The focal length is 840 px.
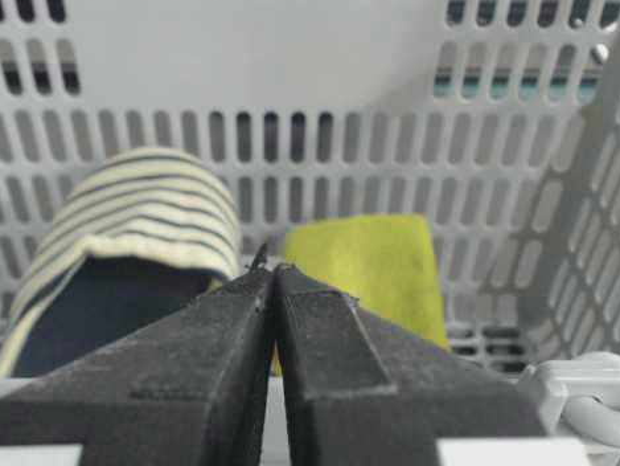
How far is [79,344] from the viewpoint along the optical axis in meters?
0.390

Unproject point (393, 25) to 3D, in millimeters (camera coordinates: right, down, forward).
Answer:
(45, -113, 460)

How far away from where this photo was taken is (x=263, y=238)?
55.1 centimetres

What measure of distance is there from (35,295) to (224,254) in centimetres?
9.1

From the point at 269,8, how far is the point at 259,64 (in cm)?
3.4

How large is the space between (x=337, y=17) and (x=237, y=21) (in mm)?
54

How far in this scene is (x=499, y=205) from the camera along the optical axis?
1.814 ft

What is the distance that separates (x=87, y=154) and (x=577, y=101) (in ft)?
0.981

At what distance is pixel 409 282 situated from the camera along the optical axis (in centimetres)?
43.1

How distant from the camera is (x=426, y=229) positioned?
1.504ft

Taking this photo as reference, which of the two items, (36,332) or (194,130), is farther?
(194,130)

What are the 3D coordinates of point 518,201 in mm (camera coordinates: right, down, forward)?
(134, -20, 544)

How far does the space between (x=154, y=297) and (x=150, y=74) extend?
0.459ft

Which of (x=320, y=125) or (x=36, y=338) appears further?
(x=320, y=125)

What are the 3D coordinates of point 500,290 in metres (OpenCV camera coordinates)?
(0.130, 0.039, 0.576)

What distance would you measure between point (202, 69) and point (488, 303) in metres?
0.252

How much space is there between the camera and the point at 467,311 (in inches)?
22.61

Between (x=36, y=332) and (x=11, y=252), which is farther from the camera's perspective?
(x=11, y=252)

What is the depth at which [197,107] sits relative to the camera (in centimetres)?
48.9

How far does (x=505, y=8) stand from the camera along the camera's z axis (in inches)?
17.85

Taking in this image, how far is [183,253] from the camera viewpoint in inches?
15.57
